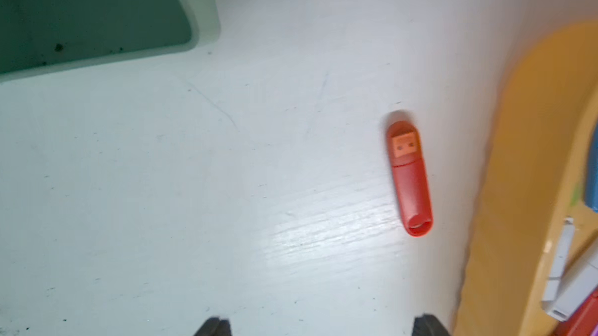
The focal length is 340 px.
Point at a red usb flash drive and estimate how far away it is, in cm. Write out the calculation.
Pixel: (410, 179)
Edge pixels: (398, 120), (420, 236)
Span in pixels = √((420 - 398)² + (236 - 120)²) = 118 px
Actual span ≈ 6.5 cm
Distance = focal length · actual span / span in pixels = 340 · 6.5 / 118 = 18.7 cm
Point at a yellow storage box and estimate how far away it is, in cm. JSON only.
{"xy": [524, 138], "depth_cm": 15.0}
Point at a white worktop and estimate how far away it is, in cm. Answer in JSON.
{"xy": [110, 235], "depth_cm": 18.0}
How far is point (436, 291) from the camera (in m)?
0.21
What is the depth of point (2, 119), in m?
0.16
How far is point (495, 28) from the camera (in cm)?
16.7
